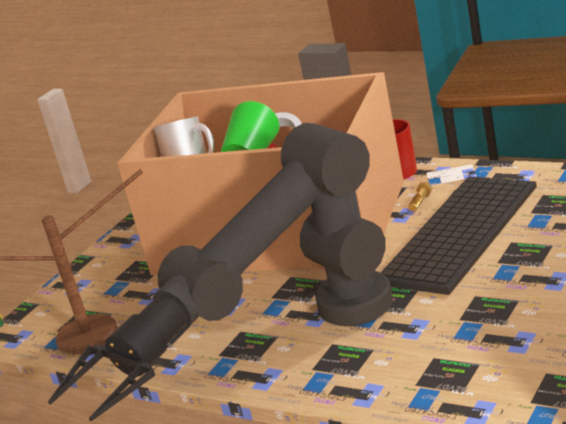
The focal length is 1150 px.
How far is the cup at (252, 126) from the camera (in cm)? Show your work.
Real size ≈ 9.1 cm
Edge pixels: (228, 126), (279, 126)
Size in the image = 279 - 228 = 51 px
Depth = focal length · real size / size in the image = 1150 · 9.1 / 51 = 205.2 cm
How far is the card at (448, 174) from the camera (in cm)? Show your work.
Real size ≈ 8.6 cm
Edge pixels: (428, 179), (474, 170)
Size in the image = √((474 - 428)² + (179 - 170)²) = 47 px
Depth = focal length · real size / size in the image = 1150 · 8.6 / 47 = 210.4 cm
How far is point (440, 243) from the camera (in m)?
1.872
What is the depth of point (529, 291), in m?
1.722
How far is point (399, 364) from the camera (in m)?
1.626
